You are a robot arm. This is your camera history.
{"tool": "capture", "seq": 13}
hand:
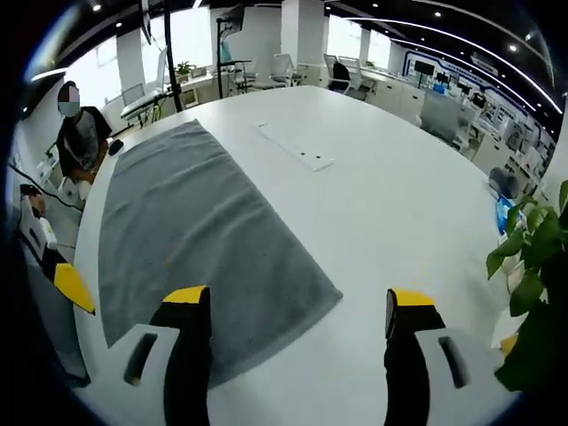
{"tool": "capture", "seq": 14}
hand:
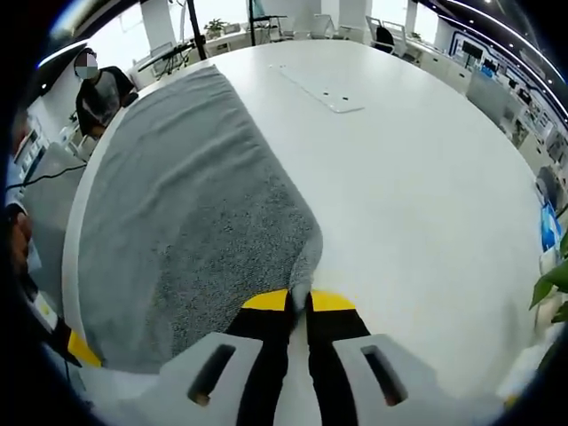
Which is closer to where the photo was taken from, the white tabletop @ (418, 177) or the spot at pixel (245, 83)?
The white tabletop @ (418, 177)

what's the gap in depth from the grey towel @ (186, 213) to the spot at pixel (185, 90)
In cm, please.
Approximately 18.8 cm

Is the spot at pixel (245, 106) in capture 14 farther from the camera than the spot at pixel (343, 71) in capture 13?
Nope

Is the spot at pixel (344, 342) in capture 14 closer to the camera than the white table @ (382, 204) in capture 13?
Yep

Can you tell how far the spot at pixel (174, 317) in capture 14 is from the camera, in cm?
Approximately 10.9 cm

